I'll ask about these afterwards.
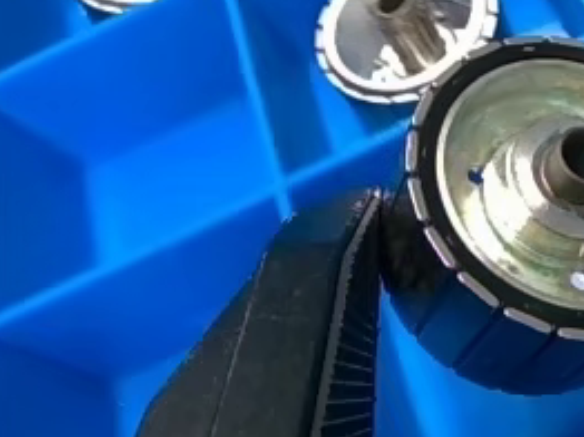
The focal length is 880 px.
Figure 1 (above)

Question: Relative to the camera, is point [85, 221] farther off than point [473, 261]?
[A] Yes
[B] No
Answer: A

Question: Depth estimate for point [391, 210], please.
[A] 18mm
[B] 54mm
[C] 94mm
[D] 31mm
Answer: C

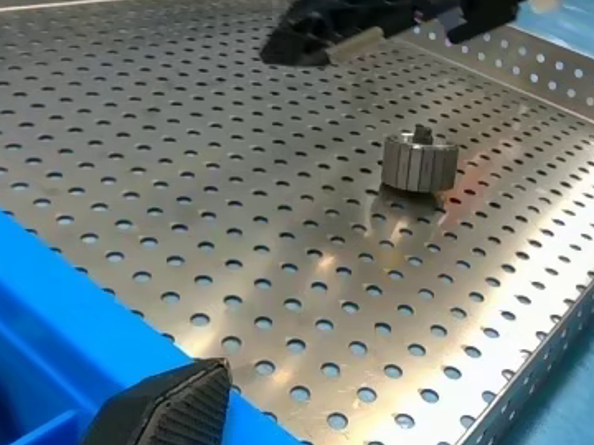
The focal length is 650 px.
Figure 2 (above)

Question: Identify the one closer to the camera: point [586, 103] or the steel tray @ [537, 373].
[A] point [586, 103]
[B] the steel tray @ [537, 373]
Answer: B

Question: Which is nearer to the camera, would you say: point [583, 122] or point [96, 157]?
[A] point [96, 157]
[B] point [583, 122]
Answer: A

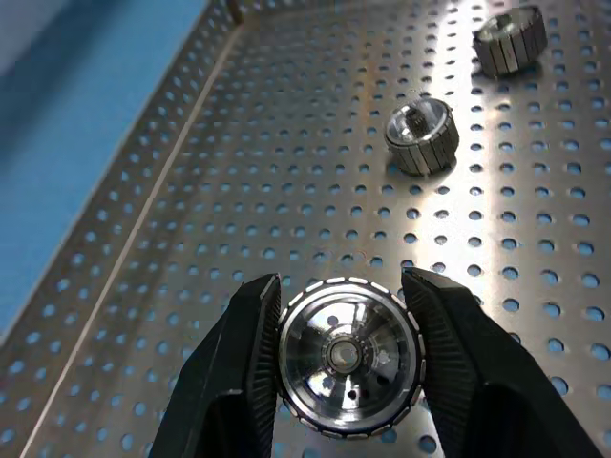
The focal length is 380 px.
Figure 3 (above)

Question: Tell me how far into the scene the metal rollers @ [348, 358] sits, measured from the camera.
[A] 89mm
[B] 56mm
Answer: A

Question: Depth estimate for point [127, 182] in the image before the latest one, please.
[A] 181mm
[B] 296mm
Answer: B

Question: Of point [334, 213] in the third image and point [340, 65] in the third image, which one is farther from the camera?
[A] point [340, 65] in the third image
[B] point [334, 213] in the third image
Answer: A

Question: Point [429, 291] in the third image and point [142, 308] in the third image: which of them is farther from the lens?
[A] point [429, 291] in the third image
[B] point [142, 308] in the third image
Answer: B

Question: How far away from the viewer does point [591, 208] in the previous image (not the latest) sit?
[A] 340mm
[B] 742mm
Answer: A

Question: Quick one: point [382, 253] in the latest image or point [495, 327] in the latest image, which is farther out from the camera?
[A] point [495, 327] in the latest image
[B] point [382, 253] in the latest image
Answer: B

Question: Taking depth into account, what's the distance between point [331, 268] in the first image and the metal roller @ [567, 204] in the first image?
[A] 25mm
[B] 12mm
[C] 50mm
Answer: A

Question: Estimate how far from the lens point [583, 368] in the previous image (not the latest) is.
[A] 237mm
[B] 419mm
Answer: A

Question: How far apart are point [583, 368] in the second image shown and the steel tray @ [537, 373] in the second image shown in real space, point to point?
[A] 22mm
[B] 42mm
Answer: B

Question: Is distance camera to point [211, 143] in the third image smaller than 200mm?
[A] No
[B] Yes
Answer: A

